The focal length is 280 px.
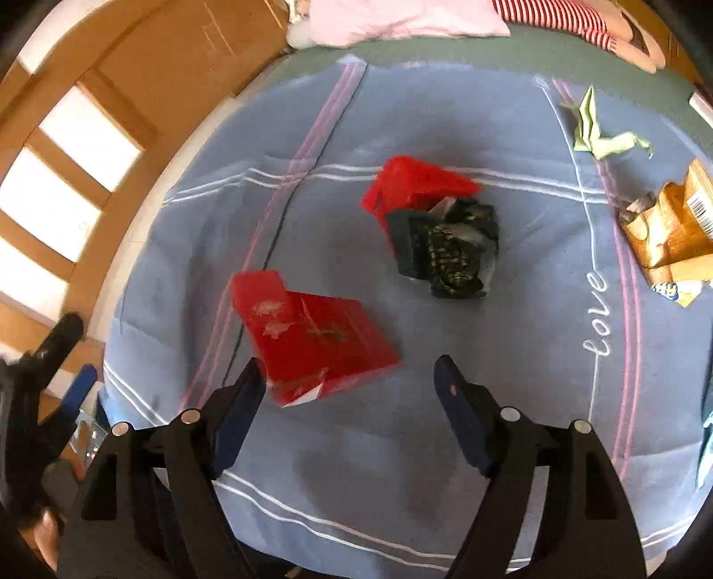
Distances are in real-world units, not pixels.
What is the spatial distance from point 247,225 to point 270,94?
36.7 cm

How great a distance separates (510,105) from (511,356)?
30.5 centimetres

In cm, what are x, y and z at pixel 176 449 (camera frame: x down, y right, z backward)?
(4.5, -4.9, -5.5)

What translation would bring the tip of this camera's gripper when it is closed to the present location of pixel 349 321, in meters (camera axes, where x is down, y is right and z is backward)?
(-0.017, -0.003, -0.038)

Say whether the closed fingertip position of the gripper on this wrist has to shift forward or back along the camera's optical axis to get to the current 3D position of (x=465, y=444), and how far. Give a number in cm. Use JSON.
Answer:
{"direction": "back", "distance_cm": 5.3}

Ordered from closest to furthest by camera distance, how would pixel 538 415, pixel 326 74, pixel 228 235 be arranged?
pixel 538 415 < pixel 228 235 < pixel 326 74

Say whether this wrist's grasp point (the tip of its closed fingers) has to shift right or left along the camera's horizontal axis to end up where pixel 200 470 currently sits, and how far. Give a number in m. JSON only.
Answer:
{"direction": "left", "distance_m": 0.040}

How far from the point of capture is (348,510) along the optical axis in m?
0.147

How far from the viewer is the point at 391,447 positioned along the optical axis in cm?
16.0

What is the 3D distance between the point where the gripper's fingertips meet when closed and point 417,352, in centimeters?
6.8

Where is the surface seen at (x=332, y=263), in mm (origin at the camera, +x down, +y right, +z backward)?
(-22, -17, -231)

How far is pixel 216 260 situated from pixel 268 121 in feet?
0.889

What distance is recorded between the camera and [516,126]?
23.0 centimetres

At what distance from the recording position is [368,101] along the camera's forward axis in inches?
12.74

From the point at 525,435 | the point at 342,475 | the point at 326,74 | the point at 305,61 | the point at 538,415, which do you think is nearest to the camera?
the point at 525,435

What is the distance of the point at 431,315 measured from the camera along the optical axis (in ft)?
0.616

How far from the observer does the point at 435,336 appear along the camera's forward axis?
0.181m

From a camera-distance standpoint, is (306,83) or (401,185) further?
(306,83)

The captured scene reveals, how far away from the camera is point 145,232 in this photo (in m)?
0.397

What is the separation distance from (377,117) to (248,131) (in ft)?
0.773

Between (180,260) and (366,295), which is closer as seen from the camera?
(366,295)

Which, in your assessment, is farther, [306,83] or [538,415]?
[306,83]

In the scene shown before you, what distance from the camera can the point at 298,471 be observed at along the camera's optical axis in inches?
6.66

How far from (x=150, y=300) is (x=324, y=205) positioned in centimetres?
27.5

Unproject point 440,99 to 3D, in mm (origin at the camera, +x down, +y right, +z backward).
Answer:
(-250, 115, -282)

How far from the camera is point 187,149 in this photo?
0.438 meters

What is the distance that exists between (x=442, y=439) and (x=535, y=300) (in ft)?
0.381
